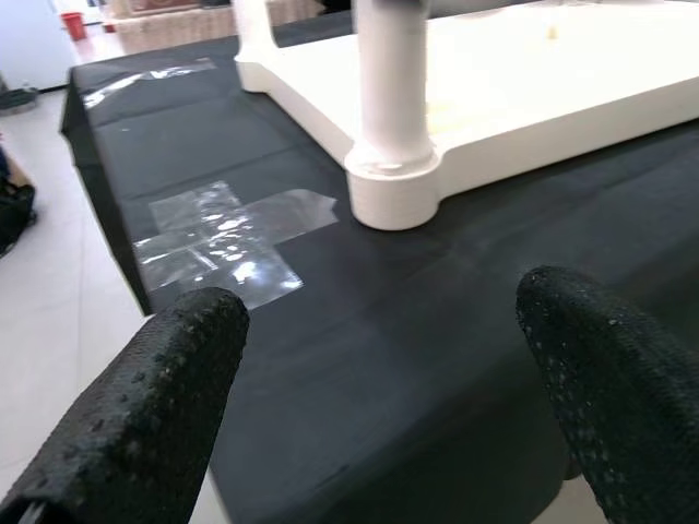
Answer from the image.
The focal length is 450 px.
Prompt: How far does the camera sit from the spot at pixel (405, 133) (centimetres)? Leave out the unit.
Response: 24.0

Prompt: What depth would a depth sensor at the camera report for the spot at pixel (624, 407) (centimetres)? Leave out the unit.
Response: 6.7

Prompt: How much distance separates the camera from the spot at pixel (659, 209) (centimetres)? Leave out the unit.
Response: 25.0

Prompt: Distance from the spot at pixel (382, 100) to the spot at pixel (624, 407) (centimetres)? Leave out the unit.
Response: 19.6

Prompt: Given the spot at pixel (387, 454) and the spot at pixel (382, 100), return the one farther from the camera.
Response: spot at pixel (382, 100)

Prompt: How far away from the viewer does the spot at pixel (288, 318) sit (centimetres)? Leave out the unit.
Response: 20.9

Prompt: Estimate the camera's range to the spot at pixel (528, 174). (in centimetres) Leave out the unit.
Response: 29.6

Prompt: Distance, the spot at pixel (528, 174) to the spot at pixel (288, 318) (centimetres)? Leave out the unit.
Response: 19.0

